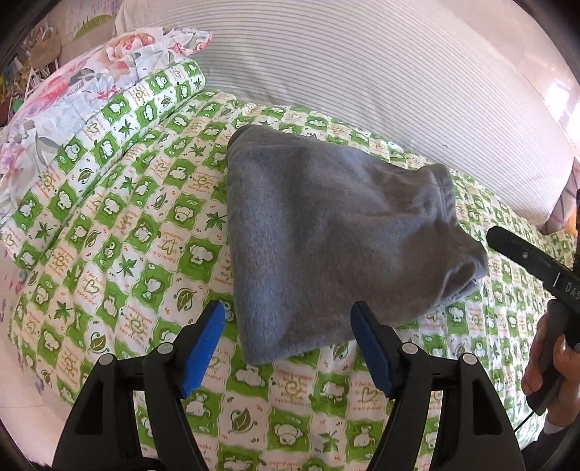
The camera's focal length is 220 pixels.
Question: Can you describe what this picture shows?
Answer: A dark grey piece of fabric lies on a bed with patterned bedding, with black and blue gripper fingers in the foreground and a hand holding a black device at the right.

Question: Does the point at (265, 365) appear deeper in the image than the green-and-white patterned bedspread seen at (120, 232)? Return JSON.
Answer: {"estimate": false}

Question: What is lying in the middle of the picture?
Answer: A folded piece of dark grey cloth

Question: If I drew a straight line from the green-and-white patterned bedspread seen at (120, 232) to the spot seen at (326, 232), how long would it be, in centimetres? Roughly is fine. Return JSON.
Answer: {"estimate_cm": 22}

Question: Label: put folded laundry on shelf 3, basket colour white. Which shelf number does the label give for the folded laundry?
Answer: Shelf 3

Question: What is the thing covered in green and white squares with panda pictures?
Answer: It is a patterned bedspread or sheet.

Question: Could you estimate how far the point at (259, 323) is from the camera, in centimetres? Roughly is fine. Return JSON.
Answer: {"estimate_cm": 14}

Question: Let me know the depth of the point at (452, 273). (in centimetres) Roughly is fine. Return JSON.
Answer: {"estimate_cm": 16}

